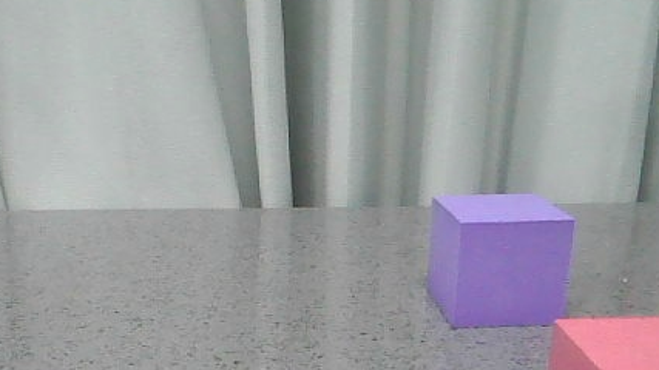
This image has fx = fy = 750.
What does the purple cube measure across?
A: 26.8 cm B: 8.0 cm C: 49.2 cm D: 14.6 cm

B: 8.0 cm

how far away is the purple cube from the camera in this shot
A: 20.9 cm B: 39.5 cm

B: 39.5 cm

